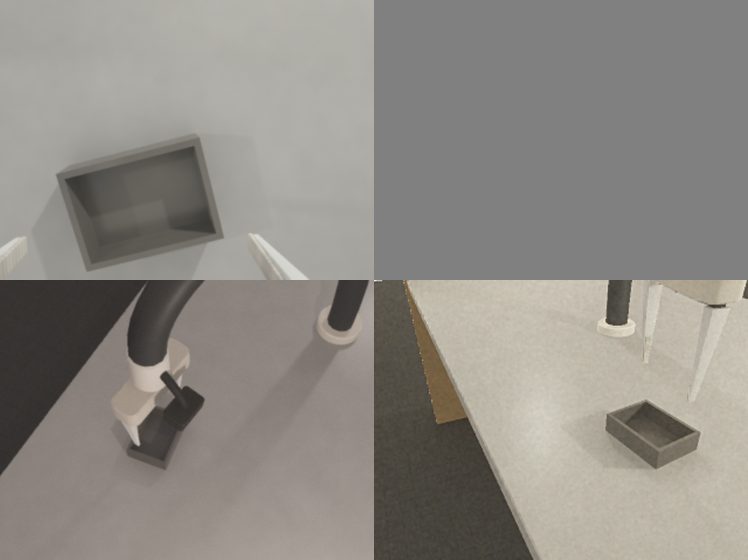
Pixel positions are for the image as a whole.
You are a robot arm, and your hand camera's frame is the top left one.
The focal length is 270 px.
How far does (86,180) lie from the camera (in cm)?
21.2

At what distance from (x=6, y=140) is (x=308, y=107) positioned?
0.783ft

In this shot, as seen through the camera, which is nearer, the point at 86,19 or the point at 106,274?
the point at 86,19

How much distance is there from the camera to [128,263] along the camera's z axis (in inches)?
8.95

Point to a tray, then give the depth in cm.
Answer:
[141, 202], 21.8 cm

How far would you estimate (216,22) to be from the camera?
209mm

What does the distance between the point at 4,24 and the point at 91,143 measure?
0.359ft

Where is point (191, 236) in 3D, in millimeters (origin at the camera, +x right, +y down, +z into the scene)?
(3, 71, 204)

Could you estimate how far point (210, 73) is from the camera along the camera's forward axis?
0.213m

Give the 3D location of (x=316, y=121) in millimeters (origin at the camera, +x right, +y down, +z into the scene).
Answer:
(101, -14, 225)

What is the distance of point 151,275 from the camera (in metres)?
0.230

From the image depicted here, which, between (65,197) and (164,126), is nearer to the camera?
(65,197)

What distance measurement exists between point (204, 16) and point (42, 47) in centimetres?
12.4

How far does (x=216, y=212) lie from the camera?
0.198 meters

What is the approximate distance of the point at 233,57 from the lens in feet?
0.700

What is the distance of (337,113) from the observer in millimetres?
226

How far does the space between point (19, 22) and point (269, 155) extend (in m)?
0.217
